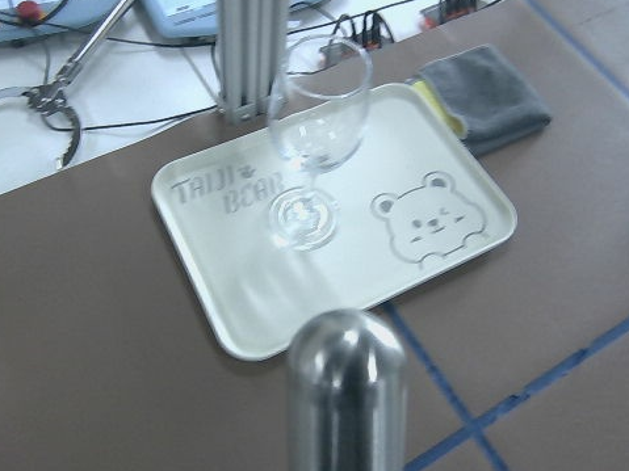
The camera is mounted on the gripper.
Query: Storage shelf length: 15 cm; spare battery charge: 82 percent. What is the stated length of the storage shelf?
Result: The stated length of the storage shelf is 15 cm.
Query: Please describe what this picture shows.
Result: A clear stemmed glass stands on a pale tray on a brown surface, with a folded grey cloth, cables and metal parts nearby and a rounded metallic cylinder in the foreground.
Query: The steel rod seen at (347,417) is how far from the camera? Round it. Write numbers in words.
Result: twelve centimetres
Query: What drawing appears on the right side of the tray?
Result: A winking cartoon bear
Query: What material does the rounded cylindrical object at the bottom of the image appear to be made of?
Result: Shiny metal
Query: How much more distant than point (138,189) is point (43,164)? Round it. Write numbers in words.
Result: thirteen centimetres
